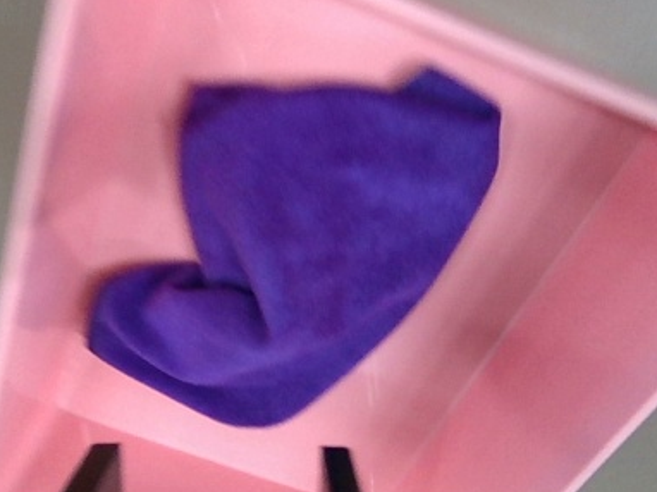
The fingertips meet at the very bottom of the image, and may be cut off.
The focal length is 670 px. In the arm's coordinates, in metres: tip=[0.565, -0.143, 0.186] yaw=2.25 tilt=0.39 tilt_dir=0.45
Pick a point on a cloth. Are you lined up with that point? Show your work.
Cloth: at (331, 195)
Spot straight below the gripper: (270, 219)
Offset right in the picture: about 0.027 m
Offset up in the picture: about 0.008 m
Picture right, in the arm's axes = (cos(yaw), sin(yaw)) = (cos(2.25), sin(2.25)) = (-0.628, 0.778)
Picture up, in the arm's axes = (-sin(yaw), cos(yaw)) = (-0.778, -0.628)
Move = offset right * picture right + offset up * picture up = 0.027 * (-0.628, 0.778) + 0.008 * (-0.778, -0.628) = (-0.023, 0.016) m
Target = tip + move = (0.565, -0.143) + (-0.023, 0.016) = (0.542, -0.127) m
Distance to move = sqrt((-0.023)^2 + 0.016^2) = 0.028 m
Lined up (within 0.02 m)? 0.028 >= 0.02, so no
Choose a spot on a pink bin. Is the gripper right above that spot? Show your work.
Pink bin: at (633, 227)
Spot straight below the gripper: (270, 219)
Offset right in the picture: about 0.156 m
Offset up in the picture: about -0.001 m
Picture right, in the arm's axes = (cos(yaw), sin(yaw)) = (cos(2.25), sin(2.25)) = (-0.628, 0.778)
Picture up, in the arm's axes = (-sin(yaw), cos(yaw)) = (-0.778, -0.628)
Move = offset right * picture right + offset up * picture up = 0.156 * (-0.628, 0.778) + (-0.001) * (-0.778, -0.628) = (-0.097, 0.122) m
Target = tip + move = (0.565, -0.143) + (-0.097, 0.122) = (0.468, -0.021) m
Distance to move = sqrt((-0.097)^2 + 0.122^2) = 0.156 m
Lined up (within 0.02 m)? 0.156 >= 0.02, so no
